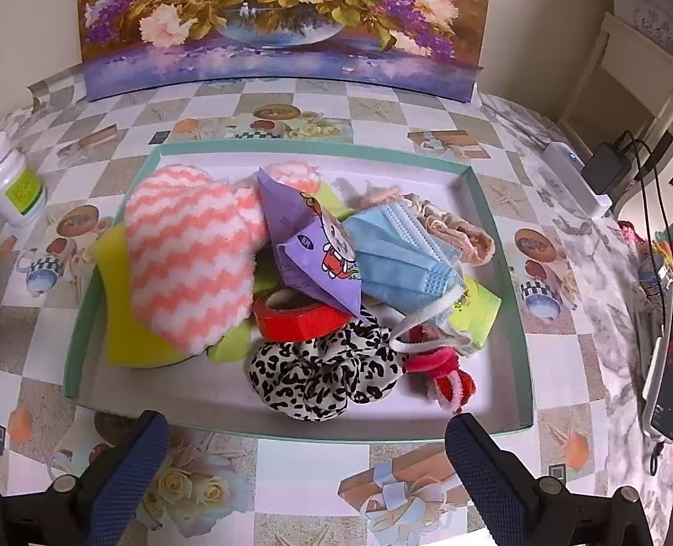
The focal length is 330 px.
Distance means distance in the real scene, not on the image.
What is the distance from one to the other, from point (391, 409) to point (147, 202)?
193 millimetres

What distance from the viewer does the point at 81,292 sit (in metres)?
0.20

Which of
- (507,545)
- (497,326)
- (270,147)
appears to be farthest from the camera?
(270,147)

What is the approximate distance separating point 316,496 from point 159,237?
0.554ft

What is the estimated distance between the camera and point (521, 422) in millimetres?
174

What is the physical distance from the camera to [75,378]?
15.2 centimetres

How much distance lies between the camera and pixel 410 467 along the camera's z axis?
0.17 meters

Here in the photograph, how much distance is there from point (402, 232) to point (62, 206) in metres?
0.33

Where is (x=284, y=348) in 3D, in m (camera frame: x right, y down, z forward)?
(-0.029, 0.042, 0.178)

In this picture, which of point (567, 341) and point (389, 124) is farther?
point (389, 124)

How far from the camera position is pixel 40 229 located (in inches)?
9.20

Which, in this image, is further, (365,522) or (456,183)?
(456,183)

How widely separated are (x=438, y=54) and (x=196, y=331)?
0.46 metres

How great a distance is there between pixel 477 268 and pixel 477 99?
35.5 centimetres

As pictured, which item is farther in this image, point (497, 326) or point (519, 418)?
point (497, 326)

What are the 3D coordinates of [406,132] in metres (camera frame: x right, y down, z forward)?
(0.080, -0.159, 0.346)

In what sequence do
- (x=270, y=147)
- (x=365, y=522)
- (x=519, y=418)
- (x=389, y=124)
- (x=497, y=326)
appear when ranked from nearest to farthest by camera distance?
(x=365, y=522) < (x=519, y=418) < (x=497, y=326) < (x=270, y=147) < (x=389, y=124)

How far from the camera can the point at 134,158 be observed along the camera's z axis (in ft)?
0.95

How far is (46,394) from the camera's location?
0.519 ft

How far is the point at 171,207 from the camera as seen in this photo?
16.9 centimetres

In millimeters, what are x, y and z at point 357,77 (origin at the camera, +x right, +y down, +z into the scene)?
(35, -273, 405)

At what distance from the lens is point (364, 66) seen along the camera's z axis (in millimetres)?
394

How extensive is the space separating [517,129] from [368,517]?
1.686 feet
